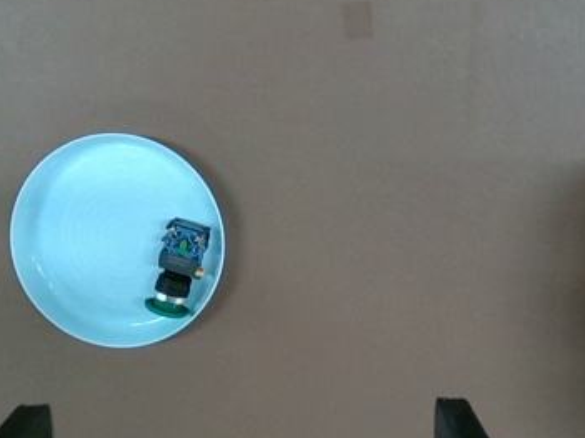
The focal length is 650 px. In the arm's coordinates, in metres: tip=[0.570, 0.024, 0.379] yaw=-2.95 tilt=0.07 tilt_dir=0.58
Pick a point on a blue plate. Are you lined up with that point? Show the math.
Blue plate: pixel (84, 205)
Going straight down, the gripper lands at: (307, 189)
Gap right in the image ≈ -0.193 m
Gap up in the image ≈ -0.012 m
Image right, in the arm's axes = (cos(yaw), sin(yaw)) = (cos(-2.95), sin(-2.95)) = (-0.982, -0.190)
Image up, in the arm's axes = (-sin(yaw), cos(yaw)) = (0.190, -0.982)
Move = gap right × image right + gap up × image up = -0.193 × (-0.982, -0.190) + (-0.012) × (0.190, -0.982) = (0.187, 0.048) m
Goal = tip + move = (0.570, 0.024) + (0.187, 0.048) = (0.757, 0.072) m
Length of the move = √(0.187² + 0.048²) = 0.193 m
Lined up (within 0.02 m)? 0.193 ≥ 0.02, so no
